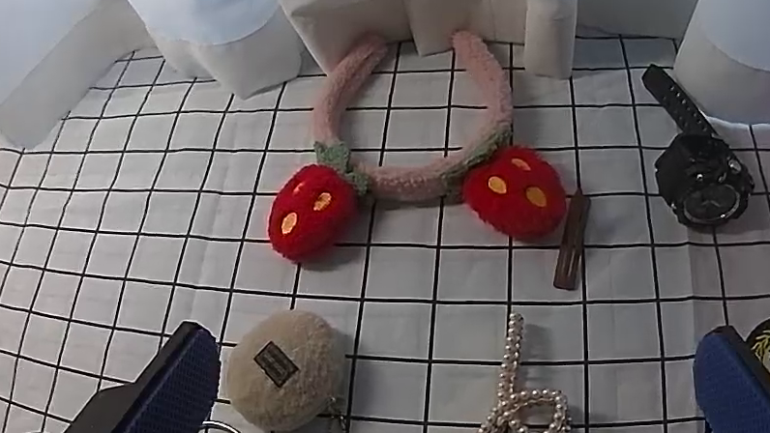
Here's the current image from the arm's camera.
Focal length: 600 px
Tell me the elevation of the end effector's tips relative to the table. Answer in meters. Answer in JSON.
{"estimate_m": 0.232}

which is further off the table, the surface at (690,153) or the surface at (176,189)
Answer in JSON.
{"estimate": "surface at (690,153)"}

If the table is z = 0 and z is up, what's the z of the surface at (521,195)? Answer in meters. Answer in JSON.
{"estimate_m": 0.034}

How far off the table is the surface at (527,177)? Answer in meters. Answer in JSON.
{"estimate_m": 0.034}

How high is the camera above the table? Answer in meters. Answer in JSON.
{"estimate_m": 0.359}

